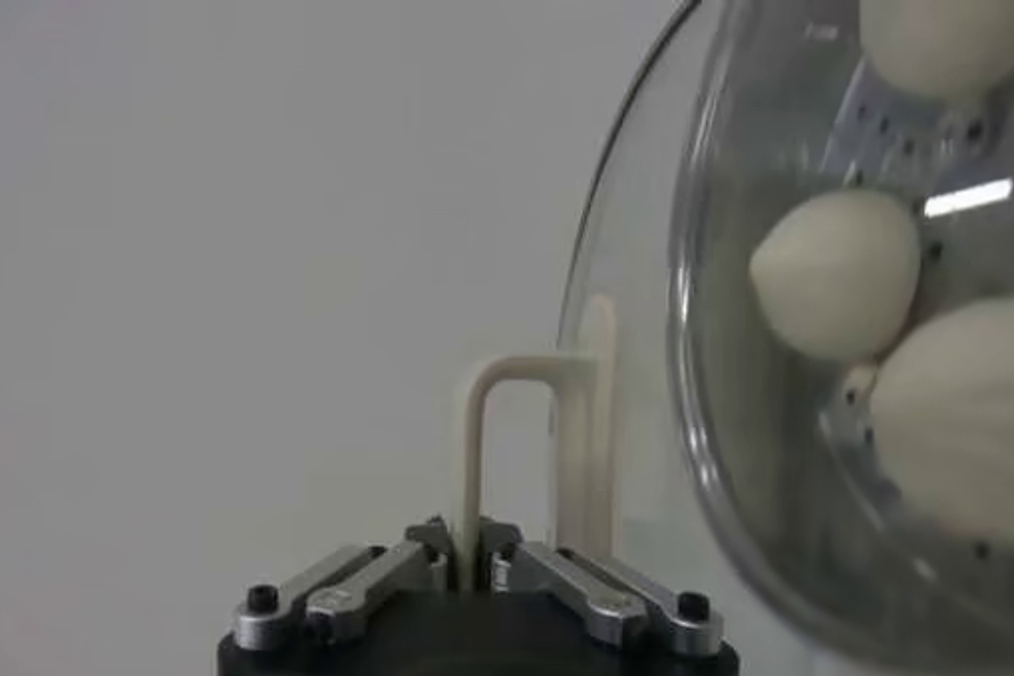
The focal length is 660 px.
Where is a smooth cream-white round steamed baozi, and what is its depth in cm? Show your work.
Position in the image: (836, 263)
Opposite edges: (835, 193), (835, 358)
Apparent span = 358 - 193 = 165 px
Physical span ≈ 6.6 cm
Distance from the camera = focal length × physical span / apparent span = 660 × 6.6 / 165 = 26.4 cm
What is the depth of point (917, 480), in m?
0.193
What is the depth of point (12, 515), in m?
0.532
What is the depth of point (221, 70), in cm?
54.4
